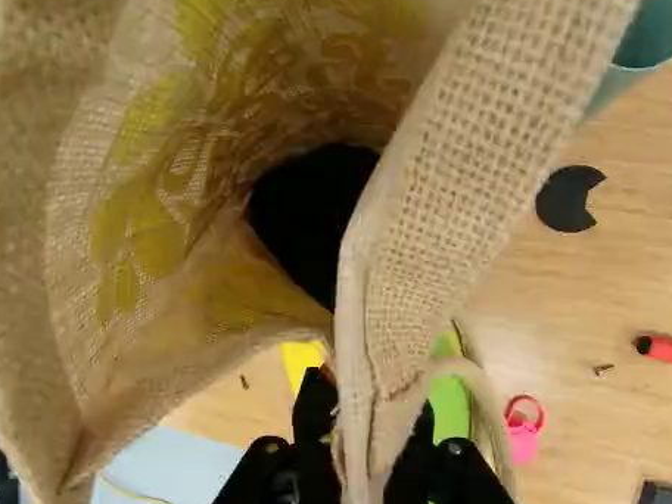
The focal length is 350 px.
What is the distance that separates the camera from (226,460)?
1.257 meters

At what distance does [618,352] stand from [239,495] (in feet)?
1.546

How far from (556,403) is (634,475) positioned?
13.2 centimetres

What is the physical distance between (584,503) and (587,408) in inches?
4.95

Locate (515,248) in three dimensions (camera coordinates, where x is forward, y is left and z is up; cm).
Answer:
(41.9, -21.9, 0.4)

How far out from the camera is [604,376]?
1.274ft

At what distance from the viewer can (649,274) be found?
38.4 cm

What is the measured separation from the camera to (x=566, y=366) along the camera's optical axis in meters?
0.399

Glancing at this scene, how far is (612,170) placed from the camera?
1.309ft

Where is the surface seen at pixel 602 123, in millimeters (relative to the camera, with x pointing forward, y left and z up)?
(403, -307, 148)

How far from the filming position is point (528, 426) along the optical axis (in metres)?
0.388

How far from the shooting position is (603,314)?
39.3 cm

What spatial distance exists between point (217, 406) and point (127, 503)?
1.360 metres

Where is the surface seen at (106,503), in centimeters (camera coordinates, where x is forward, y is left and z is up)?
(138.0, 95.5, -104.3)

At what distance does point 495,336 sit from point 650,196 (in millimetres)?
238

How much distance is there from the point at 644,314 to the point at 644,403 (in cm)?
10.9

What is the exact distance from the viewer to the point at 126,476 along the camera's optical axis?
1.359 metres

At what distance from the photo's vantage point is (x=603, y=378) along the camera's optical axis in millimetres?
389
